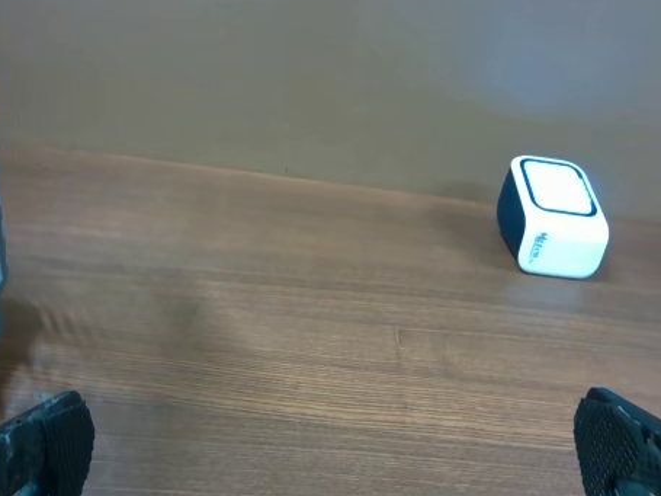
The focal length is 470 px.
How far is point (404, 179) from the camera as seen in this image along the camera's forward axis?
0.623m

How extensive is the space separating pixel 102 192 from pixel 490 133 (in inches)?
18.31

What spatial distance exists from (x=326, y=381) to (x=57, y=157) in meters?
0.475

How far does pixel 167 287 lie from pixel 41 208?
0.634 ft

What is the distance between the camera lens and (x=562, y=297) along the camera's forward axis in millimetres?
457

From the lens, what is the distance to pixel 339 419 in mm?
305

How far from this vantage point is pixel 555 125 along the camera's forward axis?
576mm

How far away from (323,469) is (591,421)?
0.216 m

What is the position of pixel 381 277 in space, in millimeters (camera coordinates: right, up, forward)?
(49, -28, 450)

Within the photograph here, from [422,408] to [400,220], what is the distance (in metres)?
0.275

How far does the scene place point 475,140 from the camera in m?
0.591

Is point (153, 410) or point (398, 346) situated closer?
point (153, 410)

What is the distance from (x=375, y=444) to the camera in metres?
0.292

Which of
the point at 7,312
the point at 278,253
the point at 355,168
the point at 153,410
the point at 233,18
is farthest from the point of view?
the point at 355,168

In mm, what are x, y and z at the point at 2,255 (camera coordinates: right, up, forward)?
(-214, -5, 309)

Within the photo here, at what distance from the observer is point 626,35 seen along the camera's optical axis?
520 mm

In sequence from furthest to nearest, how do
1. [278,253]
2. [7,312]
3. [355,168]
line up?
[355,168] → [278,253] → [7,312]

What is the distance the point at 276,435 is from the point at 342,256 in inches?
8.63

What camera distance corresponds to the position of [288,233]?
1.638ft

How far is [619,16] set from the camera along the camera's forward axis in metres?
0.511

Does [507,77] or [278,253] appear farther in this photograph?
[507,77]

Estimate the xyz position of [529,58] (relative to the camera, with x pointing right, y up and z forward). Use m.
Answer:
(0.230, 0.218, 0.538)

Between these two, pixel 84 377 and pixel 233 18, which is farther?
pixel 233 18
